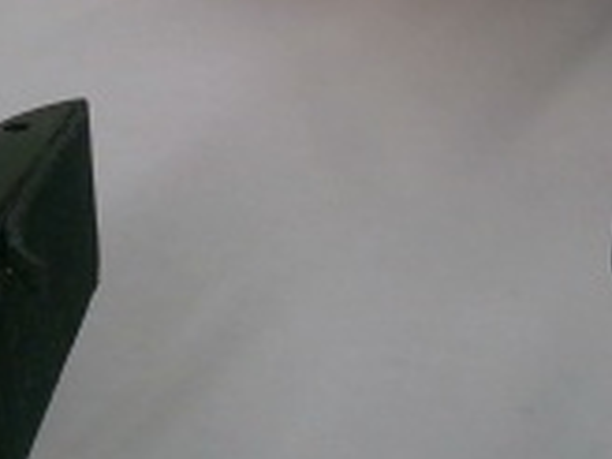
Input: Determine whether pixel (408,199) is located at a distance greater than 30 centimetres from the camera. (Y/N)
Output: N
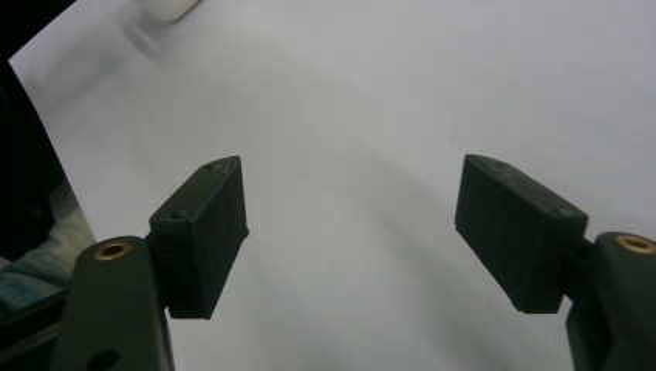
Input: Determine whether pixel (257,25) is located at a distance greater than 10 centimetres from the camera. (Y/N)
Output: Y
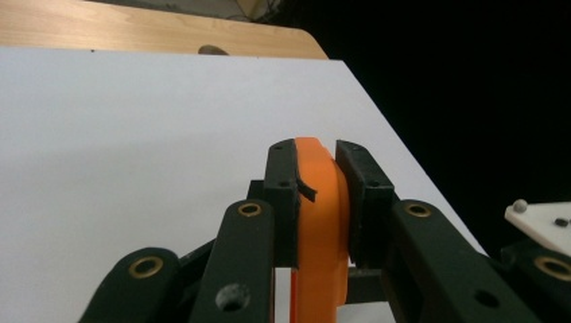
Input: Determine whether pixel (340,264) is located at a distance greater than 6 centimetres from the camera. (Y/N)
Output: Y
